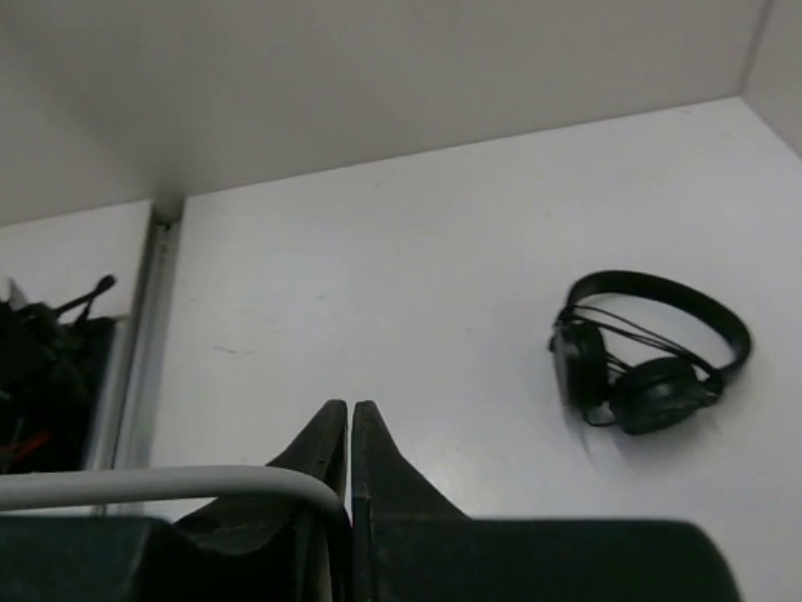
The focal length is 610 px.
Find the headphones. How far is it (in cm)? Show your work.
Pixel: (659, 393)
Edges: (555, 333), (734, 378)
Apparent span = √((734 - 555)² + (378 - 333)²) = 185 px
Actual span ≈ 13.5 cm
Distance from the camera = focal length × actual span / apparent span = 610 × 13.5 / 185 = 44.5 cm
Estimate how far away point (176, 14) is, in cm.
60.1
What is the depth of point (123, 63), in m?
0.630
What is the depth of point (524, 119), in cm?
73.6
